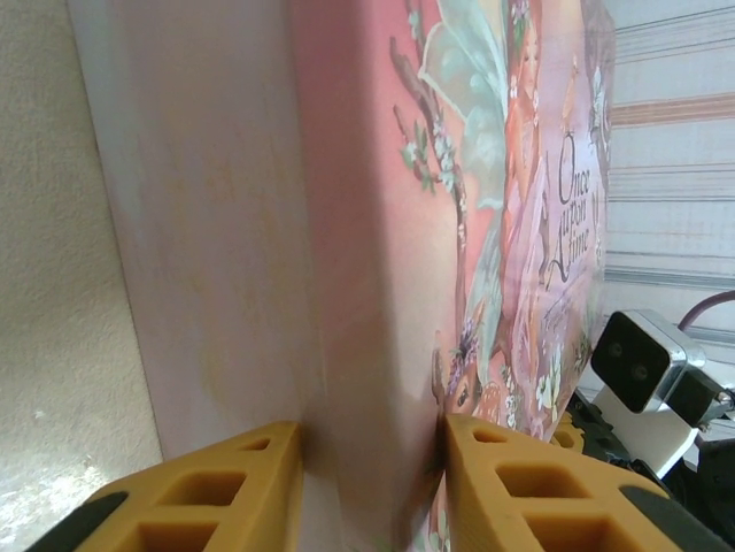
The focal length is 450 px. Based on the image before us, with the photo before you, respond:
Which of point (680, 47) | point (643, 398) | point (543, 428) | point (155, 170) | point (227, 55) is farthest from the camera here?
point (680, 47)

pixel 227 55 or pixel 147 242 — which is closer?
pixel 227 55

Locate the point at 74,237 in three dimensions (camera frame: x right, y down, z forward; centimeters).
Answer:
(-7.0, -0.9, 10.8)

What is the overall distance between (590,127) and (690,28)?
0.581 metres

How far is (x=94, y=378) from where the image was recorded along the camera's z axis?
0.377 ft

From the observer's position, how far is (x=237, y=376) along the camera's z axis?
91mm

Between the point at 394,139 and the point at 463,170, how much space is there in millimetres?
24

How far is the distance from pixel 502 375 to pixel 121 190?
0.336 feet

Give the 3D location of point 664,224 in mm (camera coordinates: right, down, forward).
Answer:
(415, -66, 610)

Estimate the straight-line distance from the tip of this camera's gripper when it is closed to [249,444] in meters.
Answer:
0.025

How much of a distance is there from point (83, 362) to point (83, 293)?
0.058 feet

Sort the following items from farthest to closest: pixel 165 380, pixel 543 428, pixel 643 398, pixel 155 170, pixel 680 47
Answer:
pixel 680 47, pixel 643 398, pixel 543 428, pixel 165 380, pixel 155 170

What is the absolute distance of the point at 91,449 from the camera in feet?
0.379

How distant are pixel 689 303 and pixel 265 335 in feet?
2.281

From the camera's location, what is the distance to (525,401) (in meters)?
0.138

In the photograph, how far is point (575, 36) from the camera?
0.148 m

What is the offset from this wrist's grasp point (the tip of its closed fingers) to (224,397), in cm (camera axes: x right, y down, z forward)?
(-3.1, -0.7, 0.3)

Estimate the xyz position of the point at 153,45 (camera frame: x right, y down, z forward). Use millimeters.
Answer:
(-37, -41, 79)

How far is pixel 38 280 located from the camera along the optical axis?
4.04 inches

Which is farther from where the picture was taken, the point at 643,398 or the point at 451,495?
the point at 643,398

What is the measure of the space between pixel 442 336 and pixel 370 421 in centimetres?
2.0

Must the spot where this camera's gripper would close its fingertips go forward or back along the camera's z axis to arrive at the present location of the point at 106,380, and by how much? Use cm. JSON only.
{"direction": "forward", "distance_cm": 2.4}

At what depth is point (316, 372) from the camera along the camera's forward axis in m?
0.075

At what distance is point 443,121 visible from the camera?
7.3cm

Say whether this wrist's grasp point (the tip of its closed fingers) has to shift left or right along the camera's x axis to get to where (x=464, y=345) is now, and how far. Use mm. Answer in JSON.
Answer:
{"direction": "right", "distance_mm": 19}

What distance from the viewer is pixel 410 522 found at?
0.263ft
